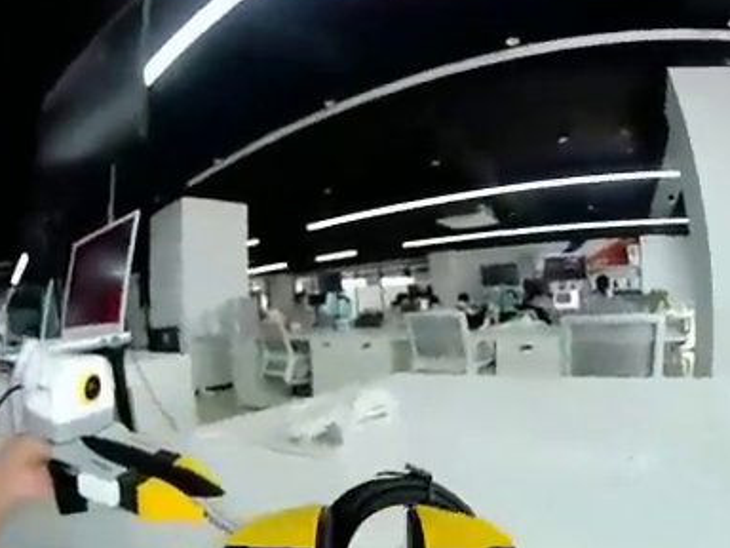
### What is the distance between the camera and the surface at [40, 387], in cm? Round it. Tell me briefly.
Close to 24 centimeters.

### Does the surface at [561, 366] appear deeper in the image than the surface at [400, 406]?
Yes

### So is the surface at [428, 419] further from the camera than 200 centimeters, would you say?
No

